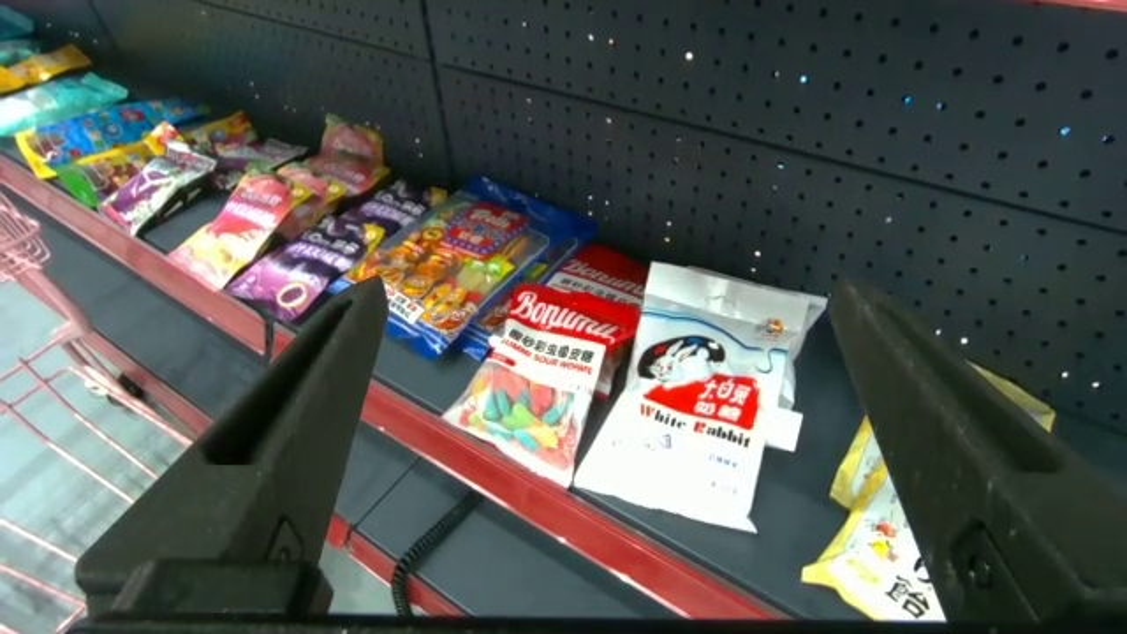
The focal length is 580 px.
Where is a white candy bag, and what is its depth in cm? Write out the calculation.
Location: (694, 420)
Edge pixels: (629, 373), (794, 421)
Span in pixels = sqrt((794 - 629)**2 + (421 - 373)**2) = 172 px
Real span ~ 13.7 cm
Depth = focal length * real span / span in pixels = 580 * 13.7 / 172 = 46.2 cm
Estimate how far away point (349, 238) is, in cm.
67.8
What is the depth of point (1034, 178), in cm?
41.6
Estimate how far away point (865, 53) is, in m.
0.42
